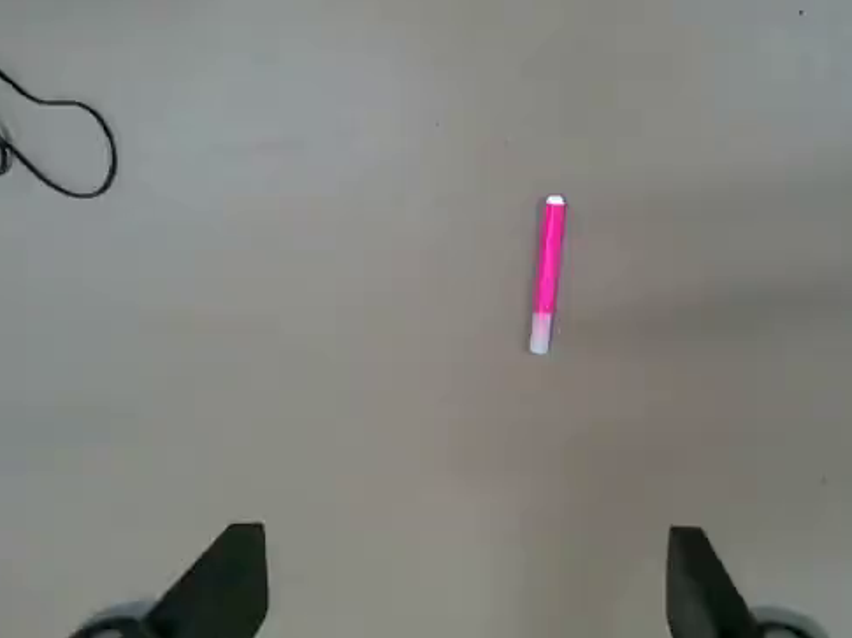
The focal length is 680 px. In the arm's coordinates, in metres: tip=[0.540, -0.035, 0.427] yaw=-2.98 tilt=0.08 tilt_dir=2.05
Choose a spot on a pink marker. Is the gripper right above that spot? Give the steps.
Pink marker: at (552, 227)
Where the gripper would land: (493, 275)
Offset right in the picture ≈ 0.048 m
Offset up in the picture ≈ 0.041 m
Picture right, in the arm's axes = (cos(yaw), sin(yaw)) = (cos(-2.98), sin(-2.98)) = (-0.987, -0.161)
Picture up, in the arm's axes = (-sin(yaw), cos(yaw)) = (0.161, -0.987)
Move = offset right × picture right + offset up × picture up = 0.048 × (-0.987, -0.161) + 0.041 × (0.161, -0.987) = (-0.041, -0.048) m
Target = tip + move = (0.540, -0.035) + (-0.041, -0.048) = (0.499, -0.083) m
Length of the move = √((-0.041)² + (-0.048)²) = 0.063 m
Lined up (within 0.02 m)? 0.063 ≥ 0.02, so no
